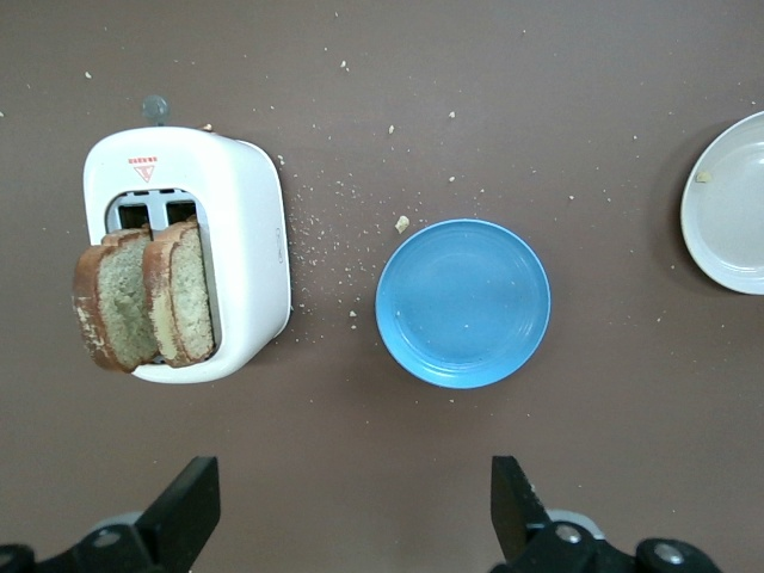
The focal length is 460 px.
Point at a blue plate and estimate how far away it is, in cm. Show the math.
Pixel: (462, 291)
Edge pixels: (376, 304), (549, 304)
Span in pixels = 549 − 376 = 173 px
Actual span ≈ 19.6 cm
Depth = focal length × actual span ÷ span in pixels = 460 × 19.6 ÷ 173 = 52.1 cm
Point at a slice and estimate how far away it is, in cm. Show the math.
Pixel: (108, 291)
Edge pixels: (109, 234), (118, 370)
Span in pixels = √((118 − 109)² + (370 − 234)²) = 136 px
Actual span ≈ 10.5 cm
Depth = focal length × actual span ÷ span in pixels = 460 × 10.5 ÷ 136 = 35.5 cm
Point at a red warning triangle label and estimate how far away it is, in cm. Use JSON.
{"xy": [145, 170], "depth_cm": 37.2}
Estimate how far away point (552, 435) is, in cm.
57.7
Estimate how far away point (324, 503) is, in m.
0.611
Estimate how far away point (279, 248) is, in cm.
50.2
